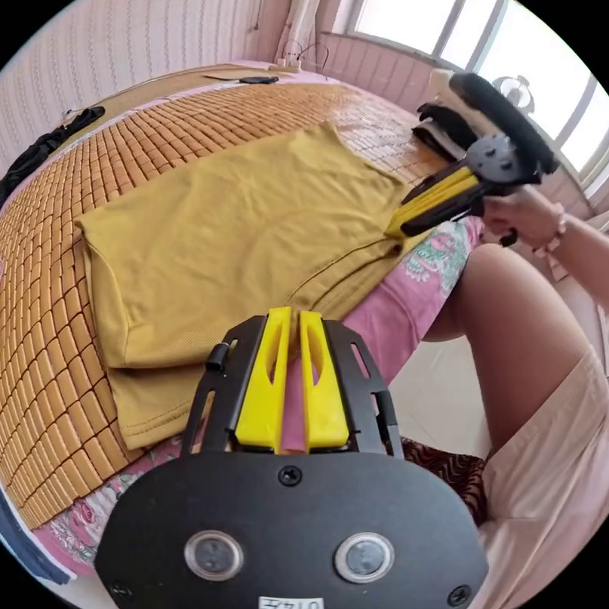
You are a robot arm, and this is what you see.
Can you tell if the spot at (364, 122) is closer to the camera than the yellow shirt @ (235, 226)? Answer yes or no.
No.

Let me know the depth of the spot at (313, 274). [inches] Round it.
8 inches.

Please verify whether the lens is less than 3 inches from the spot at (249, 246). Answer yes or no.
No.

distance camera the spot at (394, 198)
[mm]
301 millimeters.

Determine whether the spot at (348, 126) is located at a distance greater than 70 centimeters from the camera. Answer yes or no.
No.

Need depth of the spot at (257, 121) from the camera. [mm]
365 millimeters.

